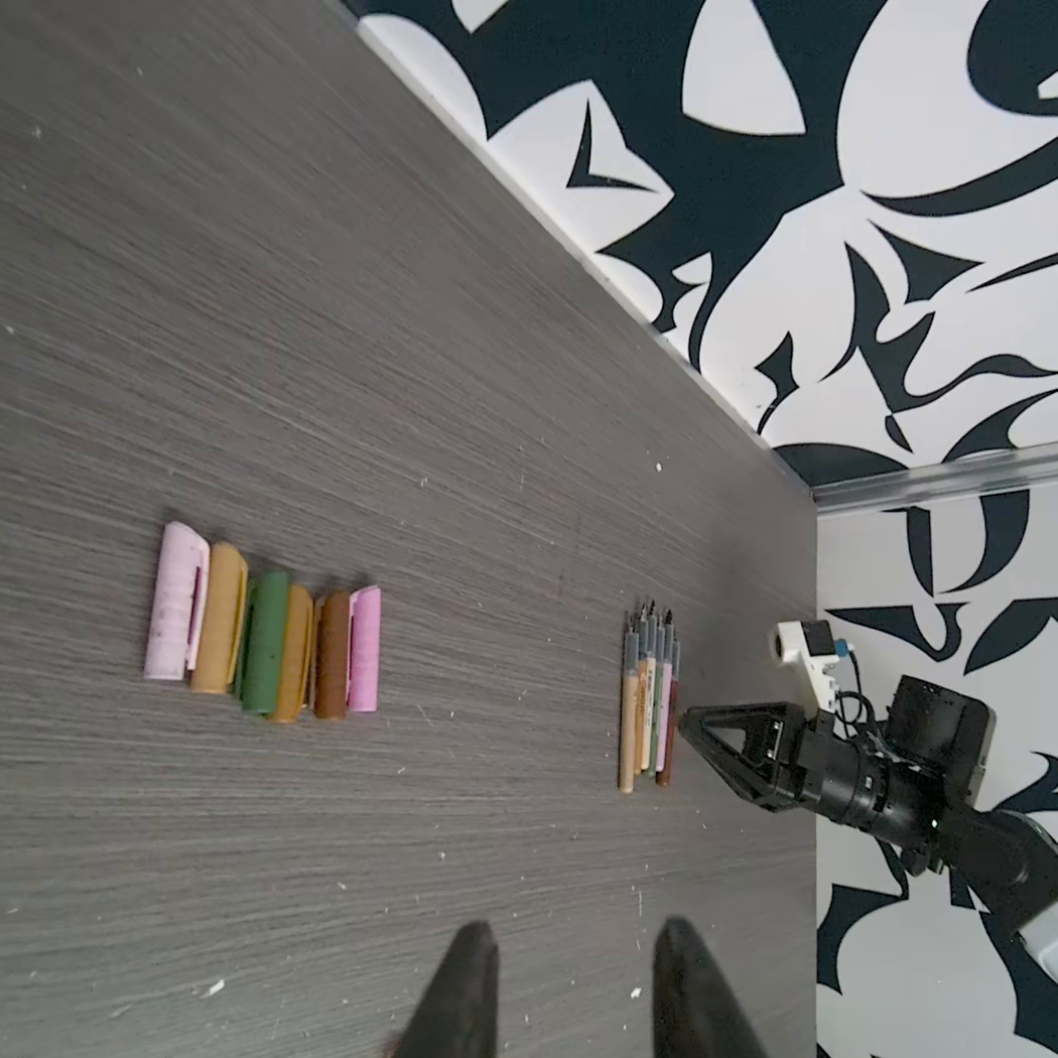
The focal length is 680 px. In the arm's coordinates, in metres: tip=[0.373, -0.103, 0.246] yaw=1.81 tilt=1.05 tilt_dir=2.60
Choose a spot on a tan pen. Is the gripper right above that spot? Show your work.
Tan pen: pixel (631, 673)
Spot straight below the gripper: (44, 823)
Offset right in the image ≈ 0.357 m
Offset up in the image ≈ 0.068 m
Image right, in the arm's axes = (cos(yaw), sin(yaw)) = (cos(1.81), sin(1.81)) = (-0.237, 0.972)
Image up, in the arm's axes = (-sin(yaw), cos(yaw)) = (-0.972, -0.237)
Move = offset right · image right + offset up · image up = 0.357 · (-0.237, 0.972) + 0.068 · (-0.972, -0.237) = (-0.151, 0.331) m
Target = tip + move = (0.373, -0.103) + (-0.151, 0.331) = (0.222, 0.228) m
Distance to move = √((-0.151)² + 0.331²) = 0.364 m
Lined up (within 0.02 m)? 0.364 ≥ 0.02, so no
